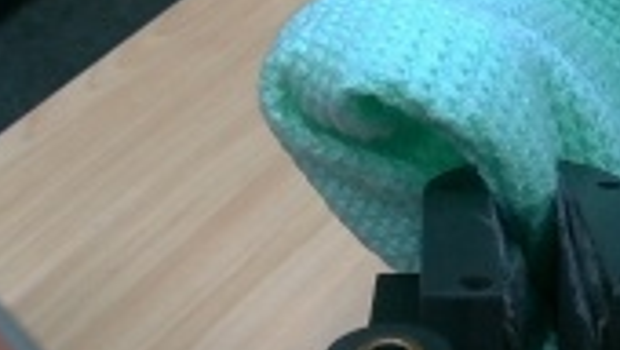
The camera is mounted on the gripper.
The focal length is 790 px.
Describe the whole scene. A soft, pale green fabric with a textured weave is folded and pinched between two black gripper jaws on the right side of the view. Behind it is a light brown surface with a wood grain, and a dark area shows in the top left corner. The image is somewhat blurry.
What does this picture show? A black gripper is holding a bunched-up, mint-green textured cloth above a light wood-grain surface.
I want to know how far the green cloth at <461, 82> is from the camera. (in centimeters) From where the picture was taken, the green cloth at <461, 82> is about 9.6cm away.
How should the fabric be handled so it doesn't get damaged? Grip it gently and lift it slowly so the weave doesn't snag or stretch.
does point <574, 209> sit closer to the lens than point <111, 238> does Yes
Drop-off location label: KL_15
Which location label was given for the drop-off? KL_15
